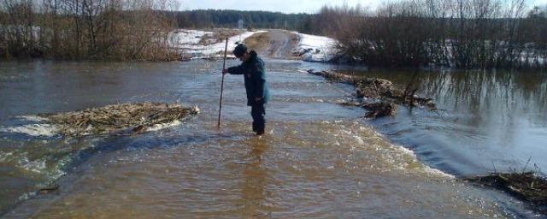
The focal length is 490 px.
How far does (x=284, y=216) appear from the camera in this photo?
5715 millimetres

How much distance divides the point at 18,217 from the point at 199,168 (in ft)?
8.88

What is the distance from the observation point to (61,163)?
7.72 meters

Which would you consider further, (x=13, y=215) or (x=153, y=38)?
(x=153, y=38)

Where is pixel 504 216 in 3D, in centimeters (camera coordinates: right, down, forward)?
(286, 132, 609)

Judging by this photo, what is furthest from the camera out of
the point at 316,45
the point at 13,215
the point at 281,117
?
the point at 316,45

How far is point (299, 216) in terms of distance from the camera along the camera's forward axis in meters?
5.71

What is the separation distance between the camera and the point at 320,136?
33.8 feet

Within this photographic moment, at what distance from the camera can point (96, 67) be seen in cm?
2819

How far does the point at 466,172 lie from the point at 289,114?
234 inches

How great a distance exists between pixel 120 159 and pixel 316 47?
47661 mm

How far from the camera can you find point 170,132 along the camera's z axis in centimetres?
1007

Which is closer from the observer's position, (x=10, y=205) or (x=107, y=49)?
(x=10, y=205)

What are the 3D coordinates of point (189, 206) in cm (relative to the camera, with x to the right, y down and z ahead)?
(-101, 117, 592)

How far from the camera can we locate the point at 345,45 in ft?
139

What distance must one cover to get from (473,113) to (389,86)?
5261 mm

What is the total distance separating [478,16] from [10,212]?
135ft

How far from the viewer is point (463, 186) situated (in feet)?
23.9

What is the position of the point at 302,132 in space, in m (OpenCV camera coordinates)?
(0.62, 0.49, 10.66)

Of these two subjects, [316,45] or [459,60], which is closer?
[459,60]

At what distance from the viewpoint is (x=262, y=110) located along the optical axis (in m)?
9.71

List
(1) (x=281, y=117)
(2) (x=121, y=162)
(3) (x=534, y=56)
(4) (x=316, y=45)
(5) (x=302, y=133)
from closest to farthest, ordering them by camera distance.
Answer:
(2) (x=121, y=162) → (5) (x=302, y=133) → (1) (x=281, y=117) → (3) (x=534, y=56) → (4) (x=316, y=45)

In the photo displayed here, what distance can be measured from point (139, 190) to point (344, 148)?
4211 mm
